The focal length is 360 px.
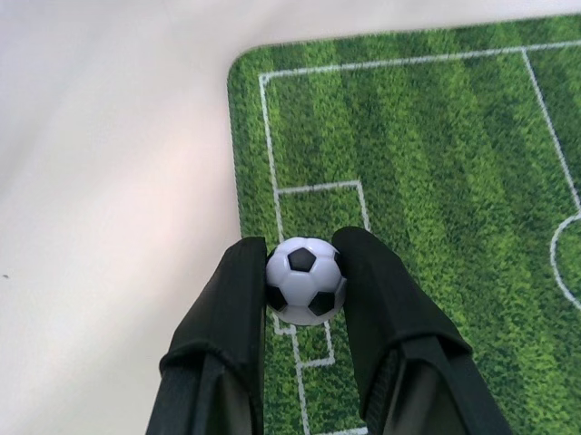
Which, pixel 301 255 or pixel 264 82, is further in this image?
pixel 264 82

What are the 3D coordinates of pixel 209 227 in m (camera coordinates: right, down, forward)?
(-0.028, 0.004, 0.131)

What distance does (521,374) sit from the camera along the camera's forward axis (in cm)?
11.4

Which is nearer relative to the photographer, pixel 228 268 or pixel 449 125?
pixel 228 268

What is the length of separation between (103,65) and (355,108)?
0.11 metres

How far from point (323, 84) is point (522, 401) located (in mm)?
131

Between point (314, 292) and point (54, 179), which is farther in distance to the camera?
point (54, 179)

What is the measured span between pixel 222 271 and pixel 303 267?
0.02 meters

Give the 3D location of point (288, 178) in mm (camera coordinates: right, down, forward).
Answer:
(1, -14, 135)

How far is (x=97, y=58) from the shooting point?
152 mm

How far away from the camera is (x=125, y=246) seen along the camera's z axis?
0.430 ft

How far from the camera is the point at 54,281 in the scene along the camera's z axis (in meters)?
0.13

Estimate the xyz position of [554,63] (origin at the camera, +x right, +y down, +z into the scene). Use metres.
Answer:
(0.111, -0.063, 0.146)

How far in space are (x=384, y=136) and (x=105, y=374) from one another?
13.1 cm

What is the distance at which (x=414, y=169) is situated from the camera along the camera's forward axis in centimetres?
13.5

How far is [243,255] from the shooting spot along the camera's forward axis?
83 mm

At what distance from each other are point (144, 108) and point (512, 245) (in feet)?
0.49

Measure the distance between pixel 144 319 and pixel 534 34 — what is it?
0.637 ft

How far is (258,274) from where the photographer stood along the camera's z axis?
3.03 inches

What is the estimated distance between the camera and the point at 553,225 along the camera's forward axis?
12.8cm

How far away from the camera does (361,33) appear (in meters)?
0.15
